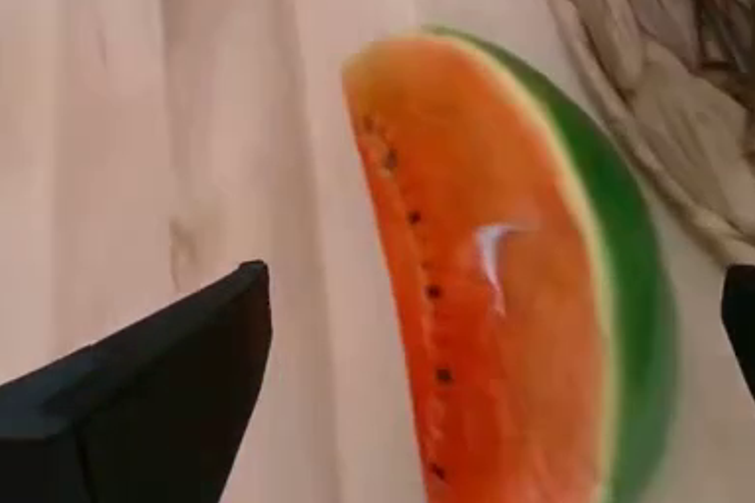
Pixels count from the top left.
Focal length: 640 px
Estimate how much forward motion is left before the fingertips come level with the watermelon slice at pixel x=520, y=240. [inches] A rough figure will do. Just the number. 1
